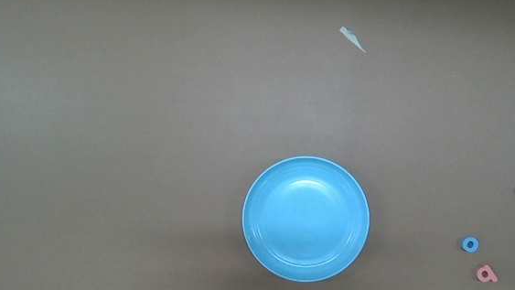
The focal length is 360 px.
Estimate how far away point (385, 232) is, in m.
0.571
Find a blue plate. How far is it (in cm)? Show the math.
Location: (305, 208)
Endpoints: (242, 219), (369, 219)
Size in the image = 369 − 242 = 127 px
Actual size ≈ 19.5 cm
Depth = focal length × actual size / size in the image = 360 × 19.5 / 127 = 55.3 cm
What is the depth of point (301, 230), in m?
0.569
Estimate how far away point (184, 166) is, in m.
0.573
